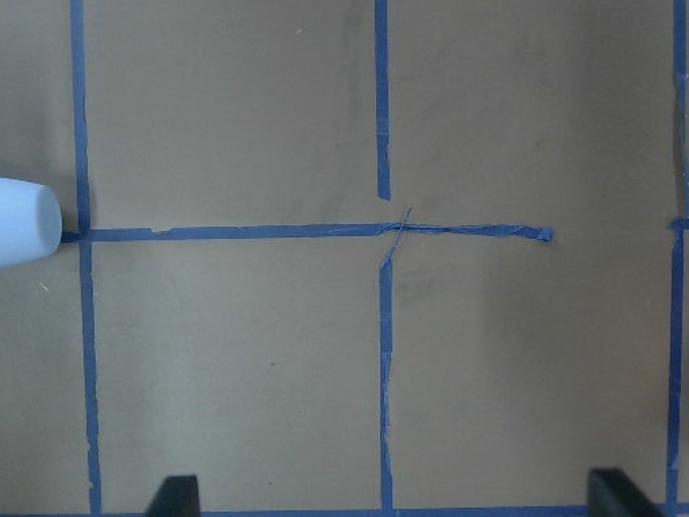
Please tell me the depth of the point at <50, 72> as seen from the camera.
49.9 cm
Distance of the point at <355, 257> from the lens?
50.6 cm
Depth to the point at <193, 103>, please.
50.0 cm
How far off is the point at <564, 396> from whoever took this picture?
51.2 cm
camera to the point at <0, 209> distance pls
44.4 cm
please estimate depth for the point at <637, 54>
49.7 cm
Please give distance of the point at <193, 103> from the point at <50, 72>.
11.7 cm
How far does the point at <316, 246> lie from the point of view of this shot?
50.6 cm
